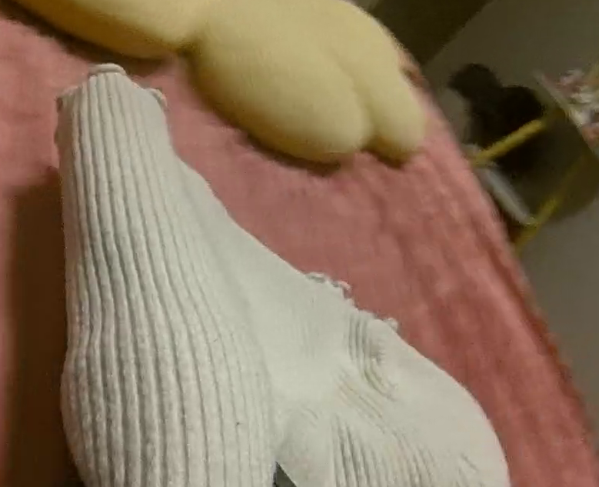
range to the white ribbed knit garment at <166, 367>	127 mm
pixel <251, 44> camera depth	412 mm
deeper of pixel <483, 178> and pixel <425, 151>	pixel <483, 178>
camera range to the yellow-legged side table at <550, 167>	2266 mm
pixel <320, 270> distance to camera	361 mm
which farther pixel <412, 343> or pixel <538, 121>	pixel <538, 121>
